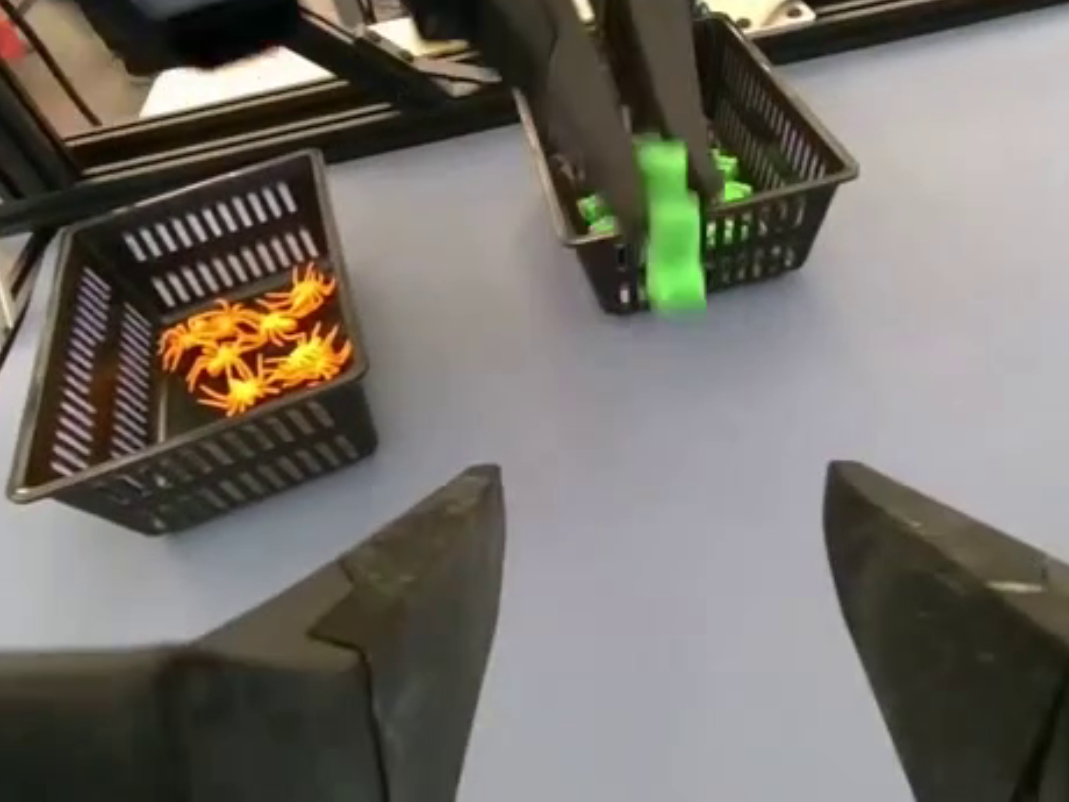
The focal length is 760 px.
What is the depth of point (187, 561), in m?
0.263
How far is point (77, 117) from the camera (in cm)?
43.9
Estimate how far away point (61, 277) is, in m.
0.292
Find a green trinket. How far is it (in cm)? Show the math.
Location: (670, 240)
Endpoints: (666, 141), (677, 310)
Size in the image = sqrt((677 - 666)**2 + (310 - 141)**2) = 169 px
Physical size ~ 3.6 cm
Depth = focal length * physical size / size in the image = 760 * 3.6 / 169 = 16.2 cm
